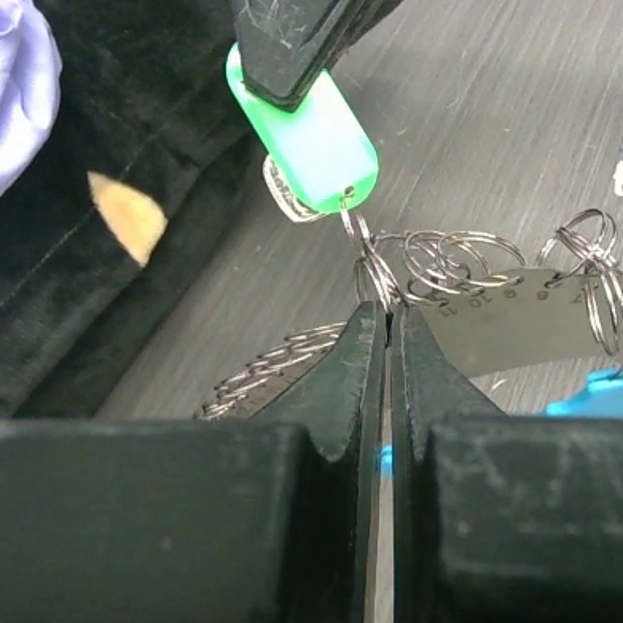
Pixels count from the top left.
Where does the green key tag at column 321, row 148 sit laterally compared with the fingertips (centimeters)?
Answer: 1.5 cm to the left.
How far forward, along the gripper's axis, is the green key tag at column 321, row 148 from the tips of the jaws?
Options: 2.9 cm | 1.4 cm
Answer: 2.9 cm
